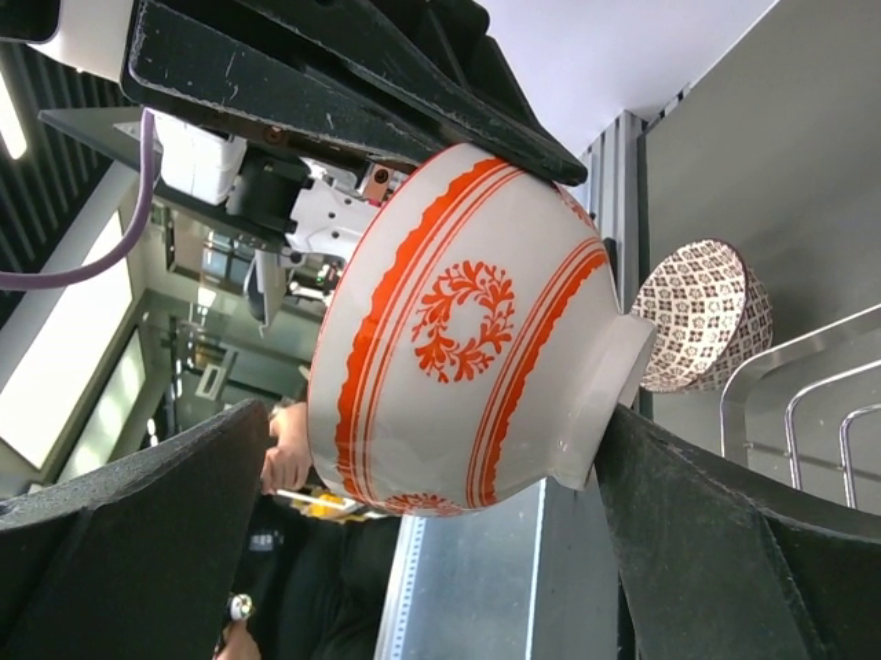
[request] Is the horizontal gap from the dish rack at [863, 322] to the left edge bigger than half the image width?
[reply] yes
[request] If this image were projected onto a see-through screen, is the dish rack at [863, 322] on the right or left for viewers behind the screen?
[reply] left
